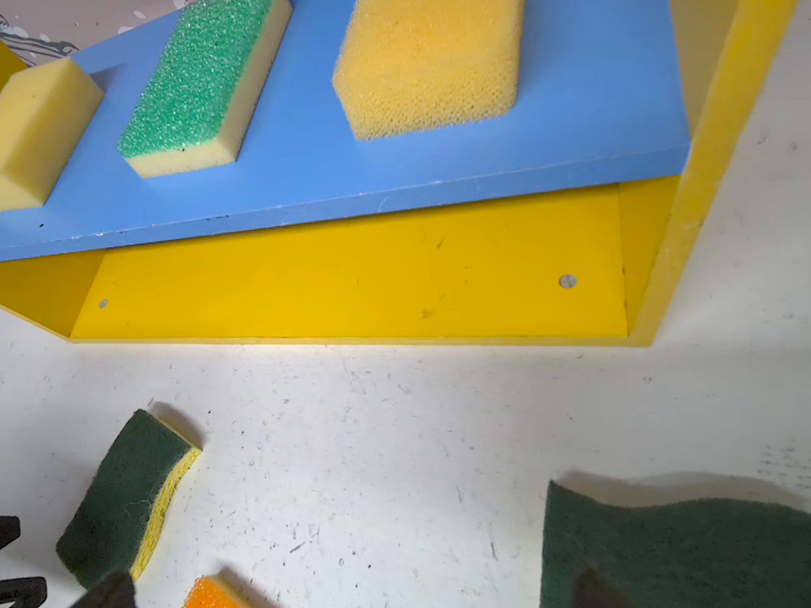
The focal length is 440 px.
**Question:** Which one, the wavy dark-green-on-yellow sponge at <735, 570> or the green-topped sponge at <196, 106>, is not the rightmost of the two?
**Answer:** the green-topped sponge

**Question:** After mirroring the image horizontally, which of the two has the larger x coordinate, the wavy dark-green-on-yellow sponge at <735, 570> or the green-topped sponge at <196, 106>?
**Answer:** the green-topped sponge

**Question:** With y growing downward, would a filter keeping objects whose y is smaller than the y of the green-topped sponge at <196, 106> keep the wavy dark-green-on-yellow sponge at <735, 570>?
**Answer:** no

